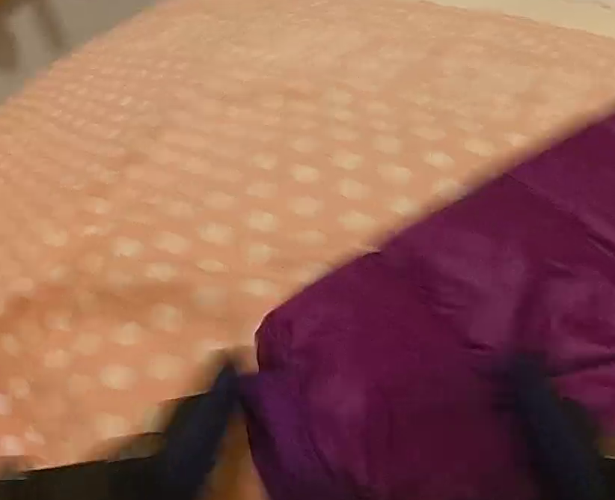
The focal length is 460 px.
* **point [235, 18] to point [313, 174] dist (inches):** 10
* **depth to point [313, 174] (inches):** 8
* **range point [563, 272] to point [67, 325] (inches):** 7
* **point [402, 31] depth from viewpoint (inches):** 11
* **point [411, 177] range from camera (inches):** 7
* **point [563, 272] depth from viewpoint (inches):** 5
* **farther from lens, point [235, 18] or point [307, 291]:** point [235, 18]
